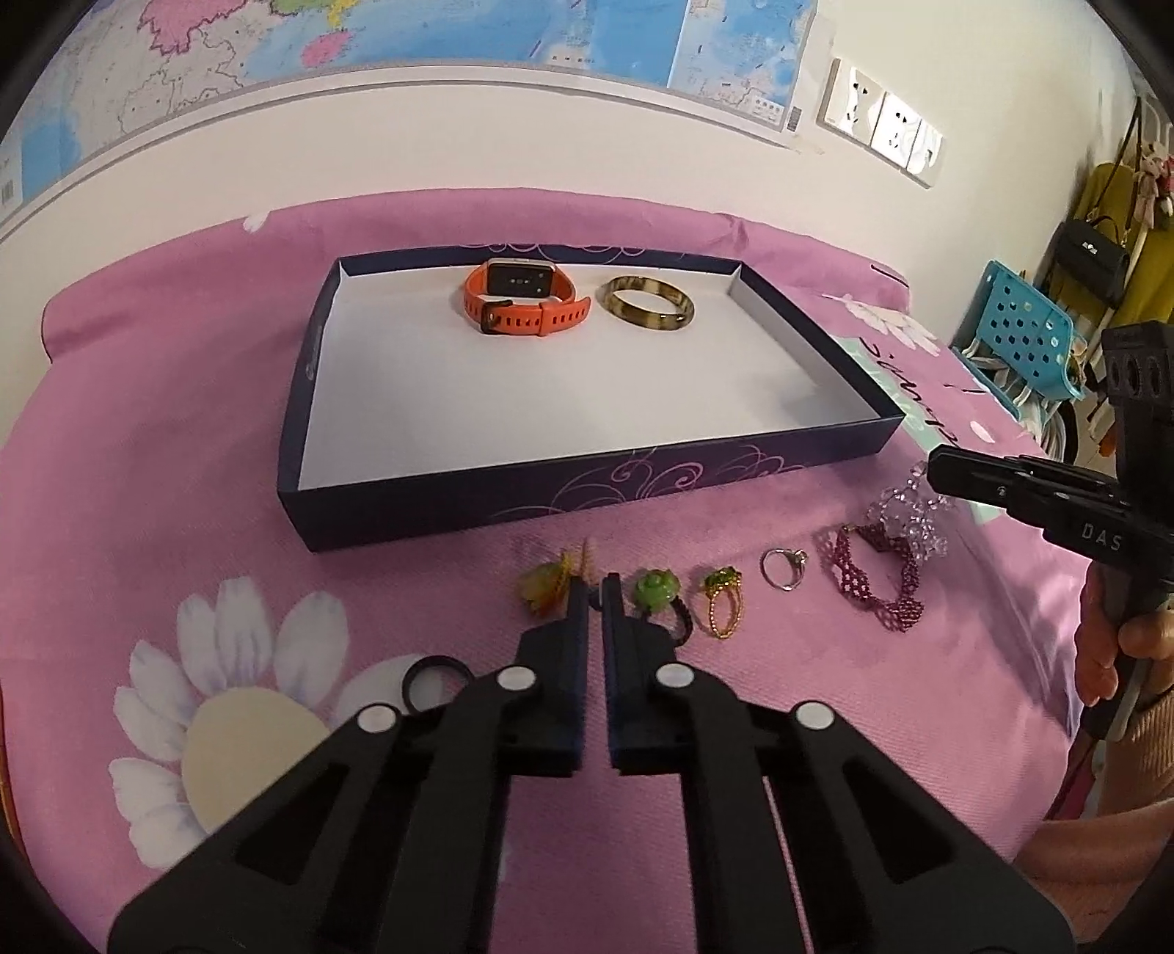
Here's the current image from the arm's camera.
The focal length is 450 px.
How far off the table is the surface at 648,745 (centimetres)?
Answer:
5.7
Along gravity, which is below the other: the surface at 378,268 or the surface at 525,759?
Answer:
surface at 378,268
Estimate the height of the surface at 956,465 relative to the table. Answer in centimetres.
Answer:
5.1
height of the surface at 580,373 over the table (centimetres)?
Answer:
0.0
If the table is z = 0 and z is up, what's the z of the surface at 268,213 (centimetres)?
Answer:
4.1
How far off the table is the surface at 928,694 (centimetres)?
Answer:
0.0
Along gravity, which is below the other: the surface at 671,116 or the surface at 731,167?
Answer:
surface at 731,167
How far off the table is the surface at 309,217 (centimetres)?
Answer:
3.3
